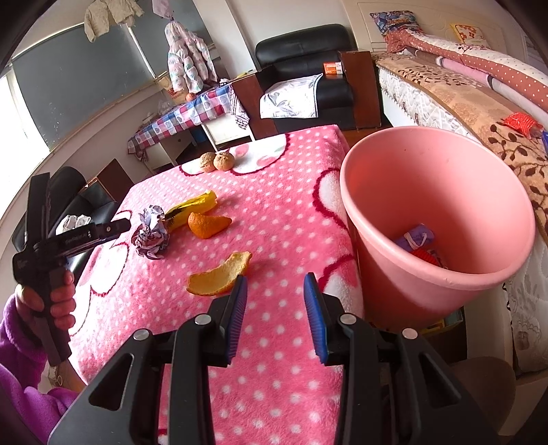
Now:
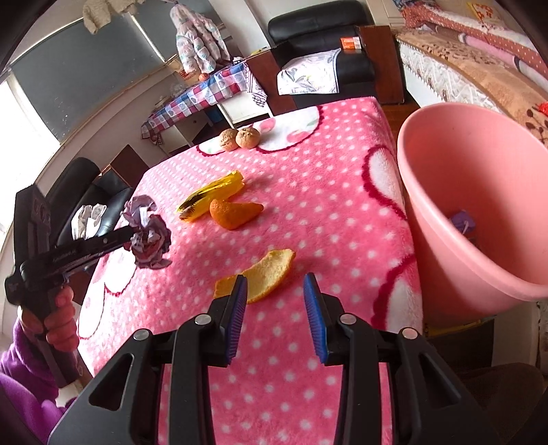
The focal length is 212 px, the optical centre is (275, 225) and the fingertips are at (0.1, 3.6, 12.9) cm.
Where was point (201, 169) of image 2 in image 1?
[183, 187]
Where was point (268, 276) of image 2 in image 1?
[231, 274]
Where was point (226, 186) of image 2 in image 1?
[202, 203]
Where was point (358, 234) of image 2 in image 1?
[304, 241]
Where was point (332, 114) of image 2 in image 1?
[297, 141]
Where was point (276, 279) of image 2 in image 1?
[236, 275]
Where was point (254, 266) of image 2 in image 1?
[220, 266]
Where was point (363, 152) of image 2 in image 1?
[317, 174]
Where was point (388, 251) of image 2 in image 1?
[326, 252]
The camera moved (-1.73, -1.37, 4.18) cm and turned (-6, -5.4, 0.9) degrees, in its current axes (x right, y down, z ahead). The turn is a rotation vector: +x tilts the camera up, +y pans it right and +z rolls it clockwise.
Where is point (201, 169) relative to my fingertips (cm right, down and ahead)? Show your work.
In image 1: (183, 187)
Lens distortion: small
Corrected for the turn = (183, 187) rotated by (6, 5.4, -0.9) degrees = (203, 167)
Shift in x = 203 − 201 = 2 px, too small to triangulate
Estimated depth ≈ 33.0 cm
Right of the camera ≈ -12.2 cm
Down from the camera ≈ -9.4 cm
From the fingertips = (right, down, depth) − fingertips = (-12.2, -9.4, 33.0) − (0.1, 3.6, 12.9) = (-12.3, -13.0, 20.1) cm
Between the fingers? no
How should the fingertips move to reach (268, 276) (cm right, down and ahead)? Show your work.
In image 1: (231, 274)
Lens distortion: small
Corrected for the turn = (231, 274) rotated by (6, 5.4, -0.9) degrees = (253, 251)
Shift in y = 251 − 276 = -25 px
Pixels from centre = 251 − 225 = 26 px
Depth = (focal length × move down − pixels from centre × move ahead) / shift = (212 × (-1.37) − 26 × 4.18) / (-25) = (-290.44 − 108.68) / (-25) = -399.12 / (-25) = 16.0 cm
Right of the camera = (x − centre x) × depth / focal length = (268 − 275) × 16.0 / 212 = -0.5 cm
Down from the camera = (y − centre y) × depth / focal length = (276 − 225) × 16.0 / 212 = 3.8 cm
From the fingertips = (right, down, depth) − fingertips = (-0.5, 3.8, 16.0) − (0.1, 3.6, 12.9) = (-0.6, 0.2, 3.1) cm
Between the fingers? no
